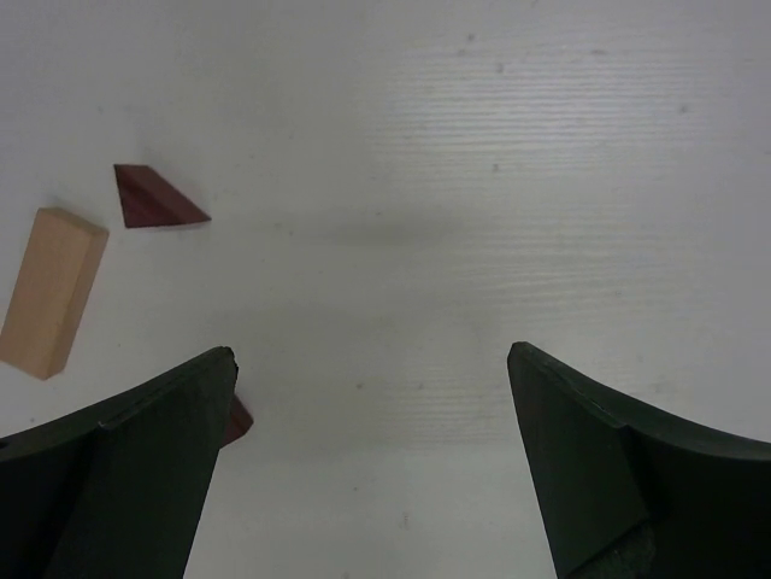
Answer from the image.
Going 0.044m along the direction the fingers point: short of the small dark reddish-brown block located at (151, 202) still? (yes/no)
Yes.
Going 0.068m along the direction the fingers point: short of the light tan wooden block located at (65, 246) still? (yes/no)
Yes.
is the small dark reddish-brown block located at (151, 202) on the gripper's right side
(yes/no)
No.
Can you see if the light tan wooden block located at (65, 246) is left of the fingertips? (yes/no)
Yes.
